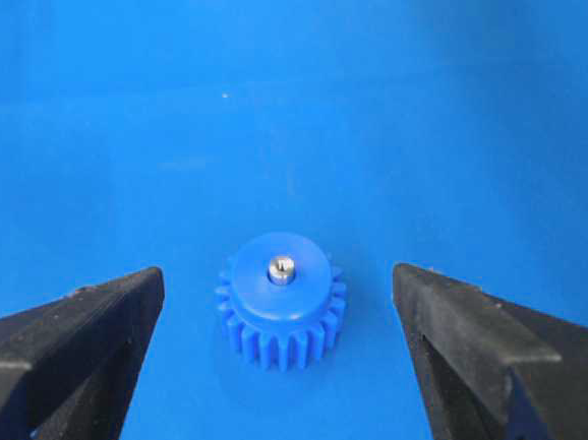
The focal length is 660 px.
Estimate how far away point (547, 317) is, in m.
0.113
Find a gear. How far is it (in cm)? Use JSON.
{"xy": [281, 294], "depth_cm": 30.6}
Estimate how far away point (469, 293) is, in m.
0.129
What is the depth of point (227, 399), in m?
0.322
